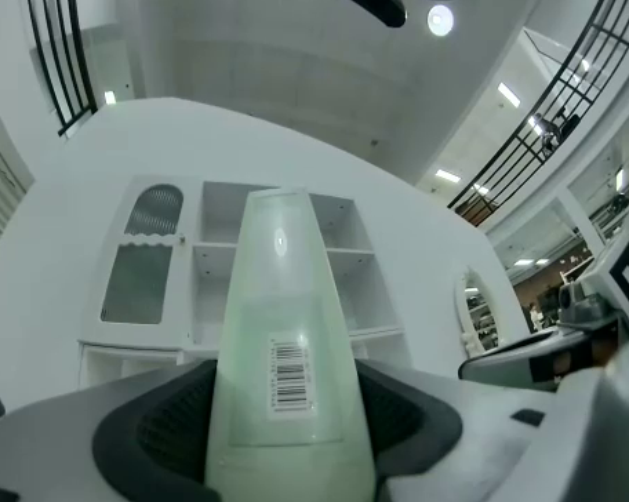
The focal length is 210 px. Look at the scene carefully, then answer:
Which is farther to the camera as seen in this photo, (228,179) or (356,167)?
(356,167)

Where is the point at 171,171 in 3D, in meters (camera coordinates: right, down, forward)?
(-0.835, -0.489, 1.029)

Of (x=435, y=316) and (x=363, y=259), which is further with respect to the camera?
(x=435, y=316)

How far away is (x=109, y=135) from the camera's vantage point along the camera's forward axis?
1042 millimetres

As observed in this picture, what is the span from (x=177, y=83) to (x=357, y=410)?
4887 millimetres

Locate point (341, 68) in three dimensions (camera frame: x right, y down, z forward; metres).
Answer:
(0.633, -3.513, 3.342)

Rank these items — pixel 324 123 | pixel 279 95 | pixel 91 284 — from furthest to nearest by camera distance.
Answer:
pixel 324 123, pixel 279 95, pixel 91 284

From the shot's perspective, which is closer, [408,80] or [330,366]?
[330,366]

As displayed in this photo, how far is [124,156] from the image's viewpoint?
0.970 metres

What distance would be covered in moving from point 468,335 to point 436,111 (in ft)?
14.792

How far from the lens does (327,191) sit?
1.378m

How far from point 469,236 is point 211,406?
234.0 cm

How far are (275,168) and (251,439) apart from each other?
4.727 feet

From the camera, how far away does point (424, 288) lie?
1192 millimetres

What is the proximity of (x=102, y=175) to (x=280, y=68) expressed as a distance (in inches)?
149.34

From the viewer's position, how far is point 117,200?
30.98 inches

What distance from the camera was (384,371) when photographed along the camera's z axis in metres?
0.088

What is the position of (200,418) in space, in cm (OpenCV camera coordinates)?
(-4.9, 7.6, 6.9)

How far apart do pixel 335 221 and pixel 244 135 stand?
1080 millimetres

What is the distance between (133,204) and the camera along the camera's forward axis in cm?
55.3

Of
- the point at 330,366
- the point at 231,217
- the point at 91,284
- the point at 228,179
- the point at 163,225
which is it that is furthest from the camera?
the point at 231,217

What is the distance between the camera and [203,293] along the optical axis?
725 mm

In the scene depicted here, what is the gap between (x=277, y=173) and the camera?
4.332 feet
